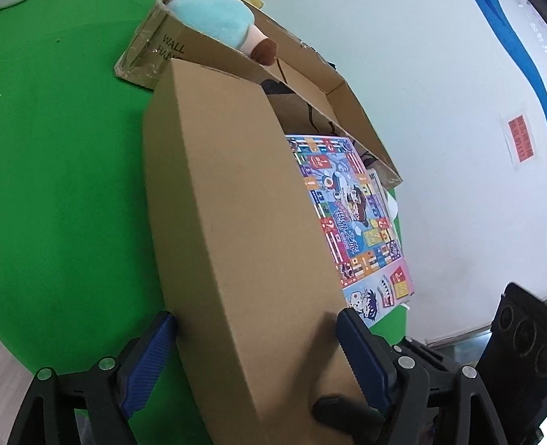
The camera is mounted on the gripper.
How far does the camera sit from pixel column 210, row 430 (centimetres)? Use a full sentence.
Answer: Pixel column 210, row 430 appears at a camera distance of 9.9 cm.
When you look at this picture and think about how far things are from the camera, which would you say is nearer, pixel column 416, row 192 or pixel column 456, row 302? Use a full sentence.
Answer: Comparing how far pixel column 416, row 192 and pixel column 456, row 302 are from the camera, the nearer is pixel column 416, row 192.
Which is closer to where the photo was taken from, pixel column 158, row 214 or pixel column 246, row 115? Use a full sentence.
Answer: The nearer to the camera, of pixel column 158, row 214 and pixel column 246, row 115, is pixel column 158, row 214.
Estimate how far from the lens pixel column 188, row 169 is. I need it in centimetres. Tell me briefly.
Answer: The camera depth at pixel column 188, row 169 is 11.0 cm.
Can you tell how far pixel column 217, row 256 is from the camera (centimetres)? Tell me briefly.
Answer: The depth of pixel column 217, row 256 is 10.0 cm.
